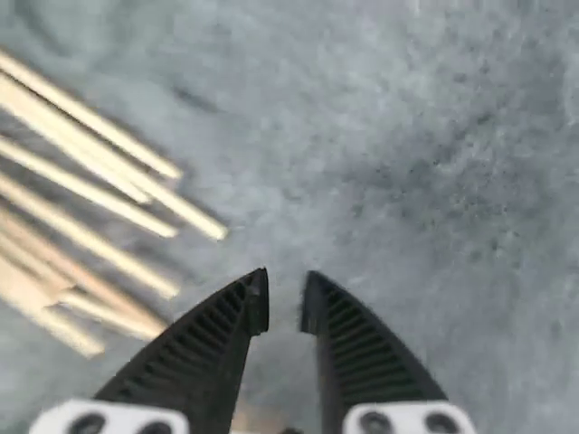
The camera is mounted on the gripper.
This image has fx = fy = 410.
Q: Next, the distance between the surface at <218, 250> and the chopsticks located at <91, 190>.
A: 5.9 centimetres
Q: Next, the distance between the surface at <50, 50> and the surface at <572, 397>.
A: 28.6 centimetres
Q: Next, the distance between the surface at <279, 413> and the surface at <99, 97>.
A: 16.4 centimetres
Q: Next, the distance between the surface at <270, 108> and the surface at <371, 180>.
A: 5.4 centimetres
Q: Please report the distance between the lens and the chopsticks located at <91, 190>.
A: 17.4 centimetres
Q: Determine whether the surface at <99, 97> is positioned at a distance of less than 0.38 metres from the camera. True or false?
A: true
